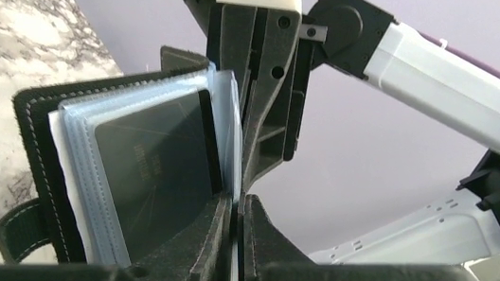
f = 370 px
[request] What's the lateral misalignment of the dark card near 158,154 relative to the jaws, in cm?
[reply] left by 3.0
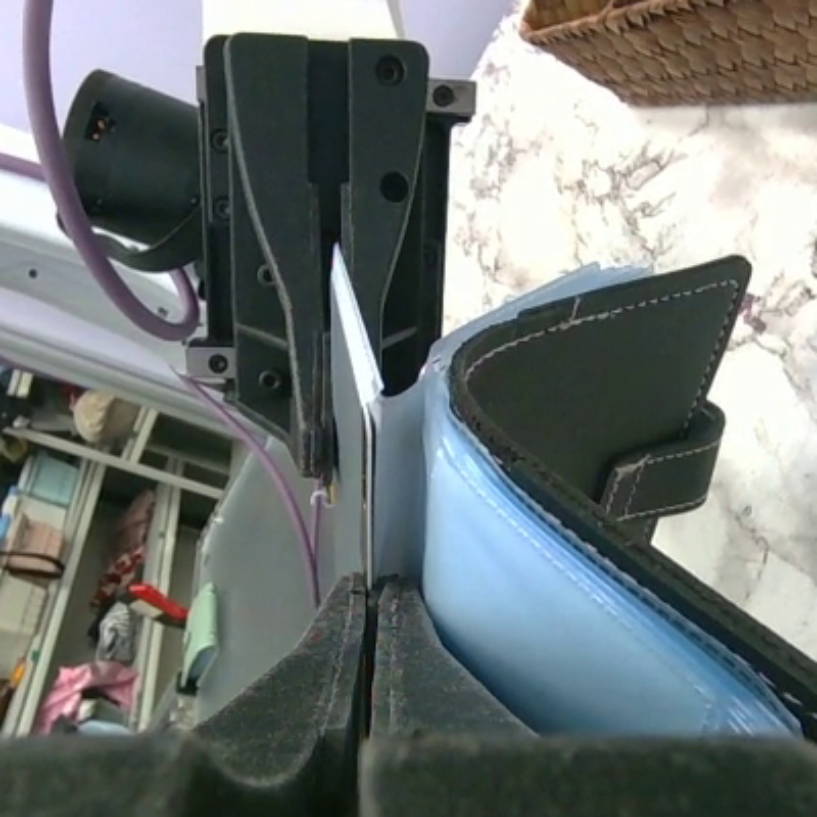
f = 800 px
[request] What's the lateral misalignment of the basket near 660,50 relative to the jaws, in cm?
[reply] right by 11.4
